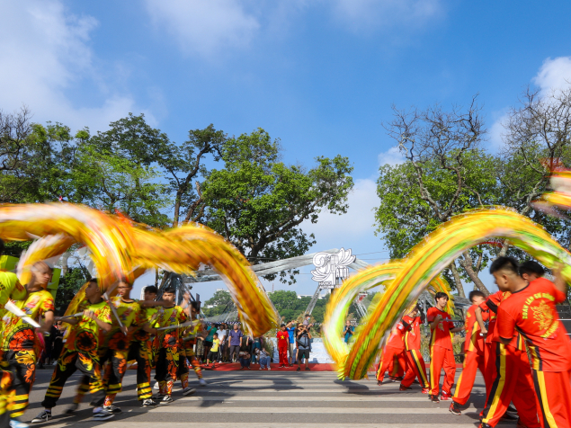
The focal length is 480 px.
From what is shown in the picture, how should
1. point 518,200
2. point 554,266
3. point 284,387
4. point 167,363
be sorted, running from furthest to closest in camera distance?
point 518,200 > point 284,387 > point 167,363 > point 554,266

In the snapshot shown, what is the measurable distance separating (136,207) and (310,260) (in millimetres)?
10303

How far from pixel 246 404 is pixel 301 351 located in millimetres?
9031

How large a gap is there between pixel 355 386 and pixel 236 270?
12.2ft

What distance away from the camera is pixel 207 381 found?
10.0 m

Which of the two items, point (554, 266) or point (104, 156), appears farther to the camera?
point (104, 156)

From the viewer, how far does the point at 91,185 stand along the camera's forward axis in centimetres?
2341

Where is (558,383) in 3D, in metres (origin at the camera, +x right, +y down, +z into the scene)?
(1.93, 1.20, 3.22)

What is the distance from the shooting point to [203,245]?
6467 millimetres

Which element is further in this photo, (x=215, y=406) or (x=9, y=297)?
(x=215, y=406)

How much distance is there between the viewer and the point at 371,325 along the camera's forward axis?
4.68 meters

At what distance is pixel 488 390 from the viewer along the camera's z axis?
4408mm

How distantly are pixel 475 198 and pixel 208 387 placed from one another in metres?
18.9

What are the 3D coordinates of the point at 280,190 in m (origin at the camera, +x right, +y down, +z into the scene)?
(-0.24, -1.34, 26.94)

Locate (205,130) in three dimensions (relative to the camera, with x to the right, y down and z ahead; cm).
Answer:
(-472, -500, 2923)

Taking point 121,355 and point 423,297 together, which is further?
point 423,297

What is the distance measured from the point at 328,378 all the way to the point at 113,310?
6.63m

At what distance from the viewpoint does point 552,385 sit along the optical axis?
10.6ft

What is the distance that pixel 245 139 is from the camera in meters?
28.9

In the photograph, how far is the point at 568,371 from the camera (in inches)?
128

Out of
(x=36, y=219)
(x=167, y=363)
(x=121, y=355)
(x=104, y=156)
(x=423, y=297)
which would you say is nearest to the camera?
(x=36, y=219)

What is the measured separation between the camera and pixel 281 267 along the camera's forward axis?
61.1 feet

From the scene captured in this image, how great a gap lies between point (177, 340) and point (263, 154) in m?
22.4
